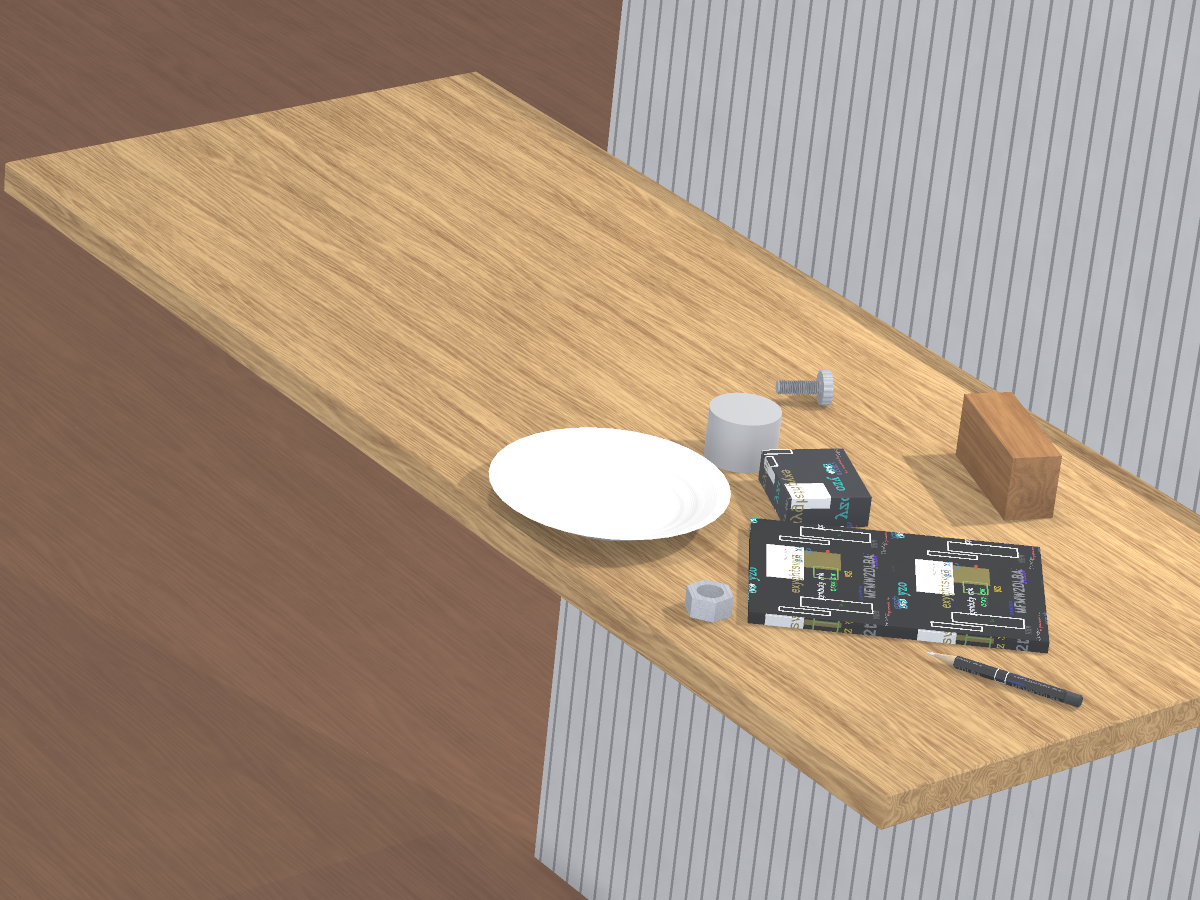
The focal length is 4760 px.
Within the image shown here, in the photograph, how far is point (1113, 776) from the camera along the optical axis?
4227 mm

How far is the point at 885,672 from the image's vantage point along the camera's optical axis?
351.8 centimetres

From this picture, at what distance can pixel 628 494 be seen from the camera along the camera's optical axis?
372.6cm

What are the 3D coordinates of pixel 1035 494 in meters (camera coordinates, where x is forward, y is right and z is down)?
(3.753, 0.343, 0.035)

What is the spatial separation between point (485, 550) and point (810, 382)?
1.743m

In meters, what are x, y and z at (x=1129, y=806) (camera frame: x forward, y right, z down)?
(4.217, 0.469, 0.316)

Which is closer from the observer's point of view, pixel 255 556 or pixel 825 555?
pixel 825 555

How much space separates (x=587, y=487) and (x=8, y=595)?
1.804 m

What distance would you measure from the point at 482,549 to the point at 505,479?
1912 millimetres

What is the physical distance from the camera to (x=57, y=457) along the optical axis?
5718 millimetres

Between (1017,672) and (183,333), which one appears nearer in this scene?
(1017,672)

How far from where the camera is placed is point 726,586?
140.87 inches

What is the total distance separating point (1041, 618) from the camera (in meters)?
3.597

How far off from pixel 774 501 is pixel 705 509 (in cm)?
6.9

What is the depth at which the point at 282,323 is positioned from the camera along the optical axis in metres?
3.953

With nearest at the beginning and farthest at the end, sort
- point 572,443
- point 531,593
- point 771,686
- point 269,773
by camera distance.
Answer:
point 771,686 → point 572,443 → point 269,773 → point 531,593

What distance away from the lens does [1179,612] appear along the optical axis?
3.646m
